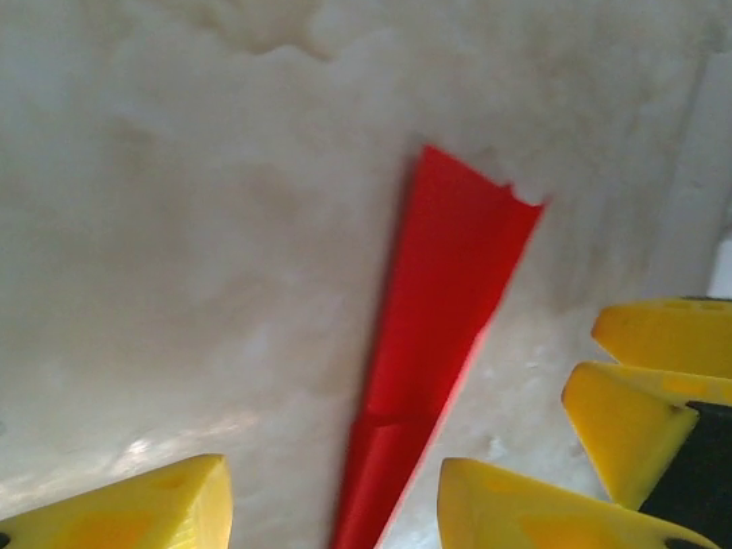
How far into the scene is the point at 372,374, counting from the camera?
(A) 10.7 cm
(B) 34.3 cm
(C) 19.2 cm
C
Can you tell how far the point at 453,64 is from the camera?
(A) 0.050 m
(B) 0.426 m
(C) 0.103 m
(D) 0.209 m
D
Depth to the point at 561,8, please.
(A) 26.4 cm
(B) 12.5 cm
A
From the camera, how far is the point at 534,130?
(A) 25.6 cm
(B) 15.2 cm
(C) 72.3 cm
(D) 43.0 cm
A
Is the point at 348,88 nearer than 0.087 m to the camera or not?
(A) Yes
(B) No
B
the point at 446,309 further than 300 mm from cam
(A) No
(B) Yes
A
